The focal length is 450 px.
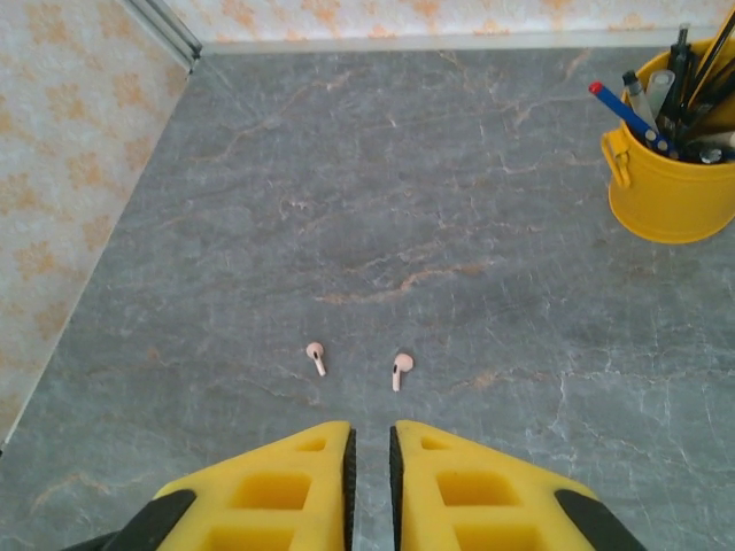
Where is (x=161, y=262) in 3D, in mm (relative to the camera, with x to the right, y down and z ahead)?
(-267, -12, 567)

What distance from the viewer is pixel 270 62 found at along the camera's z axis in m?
0.62

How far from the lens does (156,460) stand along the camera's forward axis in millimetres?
468

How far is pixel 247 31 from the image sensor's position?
66.1cm

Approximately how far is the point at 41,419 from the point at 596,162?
2.267 ft

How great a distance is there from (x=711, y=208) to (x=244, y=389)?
0.42 m

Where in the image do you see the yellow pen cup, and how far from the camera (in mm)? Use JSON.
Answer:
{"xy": [673, 184], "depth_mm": 282}

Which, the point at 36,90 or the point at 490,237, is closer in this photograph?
the point at 490,237

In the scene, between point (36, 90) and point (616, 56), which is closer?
point (616, 56)

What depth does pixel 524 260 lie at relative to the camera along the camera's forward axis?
0.39 metres

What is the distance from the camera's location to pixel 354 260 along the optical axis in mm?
460

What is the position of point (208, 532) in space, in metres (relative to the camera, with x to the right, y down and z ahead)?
(-0.021, 0.033, 0.056)

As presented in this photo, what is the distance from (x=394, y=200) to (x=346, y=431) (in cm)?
39.7

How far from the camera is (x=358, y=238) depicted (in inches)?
18.35

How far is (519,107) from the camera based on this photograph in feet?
1.47

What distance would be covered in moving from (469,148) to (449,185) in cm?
4.4

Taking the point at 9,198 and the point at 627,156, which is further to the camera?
the point at 9,198

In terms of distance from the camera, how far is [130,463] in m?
0.48
